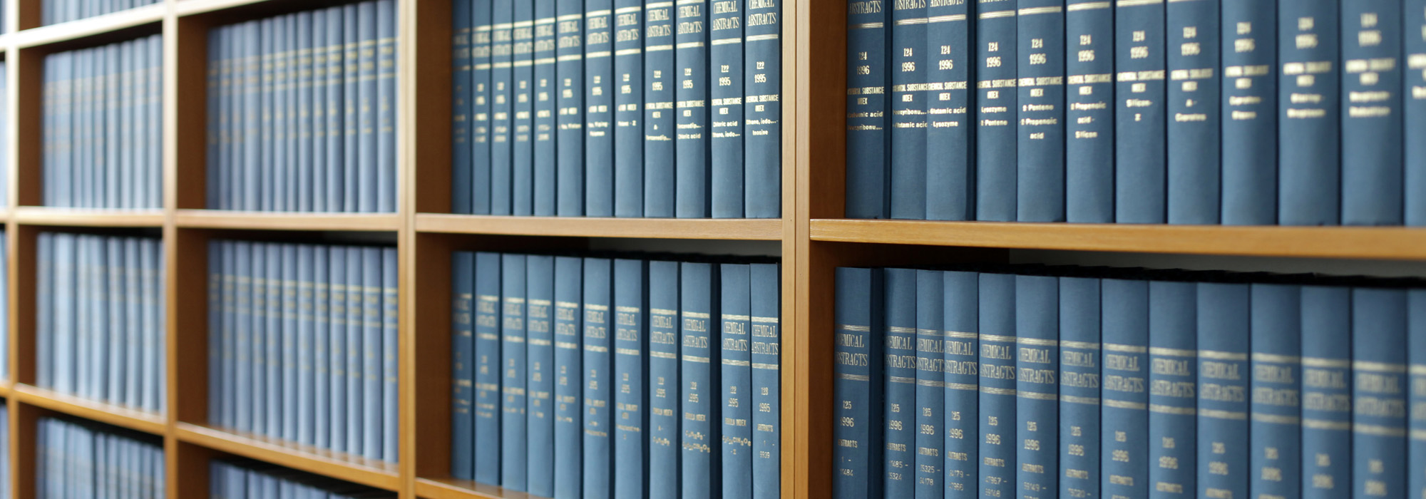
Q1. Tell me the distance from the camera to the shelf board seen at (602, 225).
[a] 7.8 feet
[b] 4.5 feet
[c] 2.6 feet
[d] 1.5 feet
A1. [b]

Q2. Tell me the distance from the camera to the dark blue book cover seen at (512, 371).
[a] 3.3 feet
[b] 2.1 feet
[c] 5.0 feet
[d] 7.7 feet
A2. [c]

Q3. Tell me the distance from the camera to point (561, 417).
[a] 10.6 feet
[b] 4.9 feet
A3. [b]

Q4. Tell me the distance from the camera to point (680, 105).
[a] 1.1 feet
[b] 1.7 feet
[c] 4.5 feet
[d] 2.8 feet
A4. [c]

